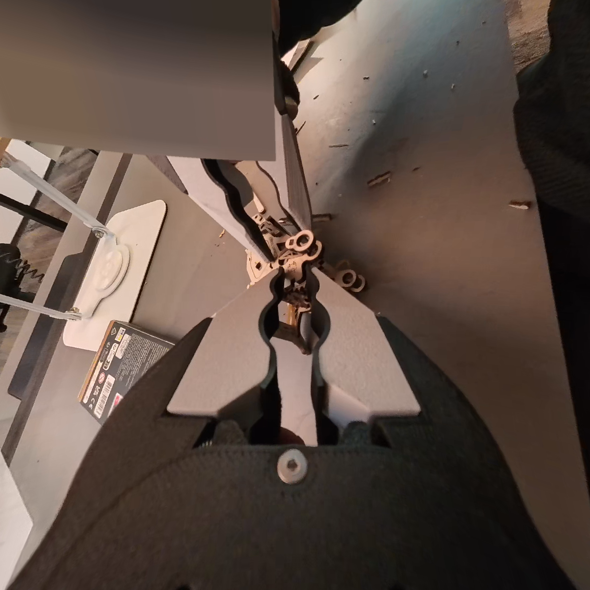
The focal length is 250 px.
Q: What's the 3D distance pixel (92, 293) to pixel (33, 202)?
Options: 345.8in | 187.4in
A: 187.4in
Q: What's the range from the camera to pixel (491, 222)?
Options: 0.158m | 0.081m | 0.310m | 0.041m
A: 0.158m
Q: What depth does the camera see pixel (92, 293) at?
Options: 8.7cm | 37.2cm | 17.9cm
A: 37.2cm
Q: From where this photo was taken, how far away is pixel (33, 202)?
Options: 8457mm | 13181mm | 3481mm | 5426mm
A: 3481mm
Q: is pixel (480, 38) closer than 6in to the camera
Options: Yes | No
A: No
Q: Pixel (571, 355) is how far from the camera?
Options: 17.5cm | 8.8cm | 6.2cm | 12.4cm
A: 12.4cm
